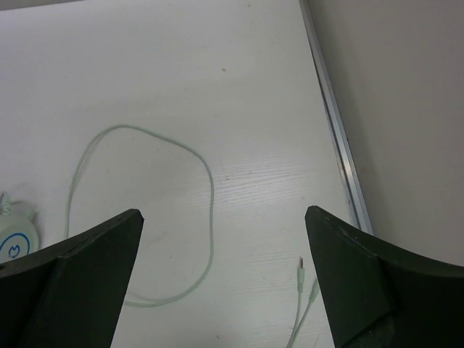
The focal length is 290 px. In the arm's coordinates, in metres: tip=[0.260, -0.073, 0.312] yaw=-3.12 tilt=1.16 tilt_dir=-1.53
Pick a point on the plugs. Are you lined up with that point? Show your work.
Plugs: at (301, 271)
Going straight down, the gripper lands at: (236, 244)
Error right in the image ≈ 0.095 m
Error up in the image ≈ -0.040 m
Image right, in the arm's axes = (cos(yaw), sin(yaw)) = (cos(-3.12), sin(-3.12)) = (-1.000, -0.022)
Image up, in the arm's axes = (-sin(yaw), cos(yaw)) = (0.022, -1.000)
Move = error right × image right + error up × image up = 0.095 × (-1.000, -0.022) + (-0.040) × (0.022, -1.000) = (-0.096, 0.038) m
Target = tip + move = (0.260, -0.073) + (-0.096, 0.038) = (0.164, -0.035) m
Length of the move = √((-0.096)² + 0.038²) = 0.103 m
Lined up (within 0.02 m)? 0.103 ≥ 0.02, so no
